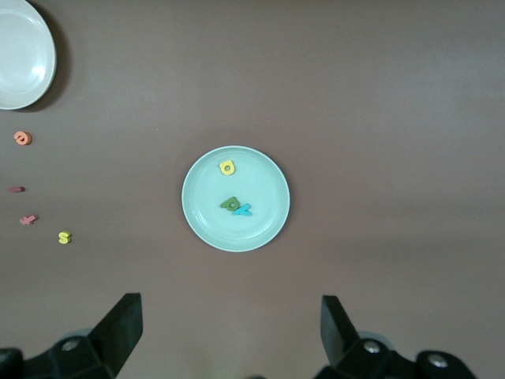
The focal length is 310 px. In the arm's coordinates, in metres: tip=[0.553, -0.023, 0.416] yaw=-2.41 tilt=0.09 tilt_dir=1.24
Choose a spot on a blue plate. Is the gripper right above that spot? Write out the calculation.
Blue plate: pixel (256, 183)
Spot straight below the gripper: (263, 187)
Offset right in the image ~ -0.012 m
Offset up in the image ~ 0.008 m
Image right, in the arm's axes = (cos(yaw), sin(yaw)) = (cos(-2.41), sin(-2.41)) = (-0.744, -0.668)
Image up, in the arm's axes = (-sin(yaw), cos(yaw)) = (0.668, -0.744)
Move = offset right * image right + offset up * image up = -0.012 * (-0.744, -0.668) + 0.008 * (0.668, -0.744) = (0.014, 0.002) m
Goal = tip + move = (0.553, -0.023) + (0.014, 0.002) = (0.567, -0.021) m
Length of the move = sqrt(0.014**2 + 0.002**2) = 0.014 m
Lined up (within 0.02 m)? 0.014 < 0.02, so yes
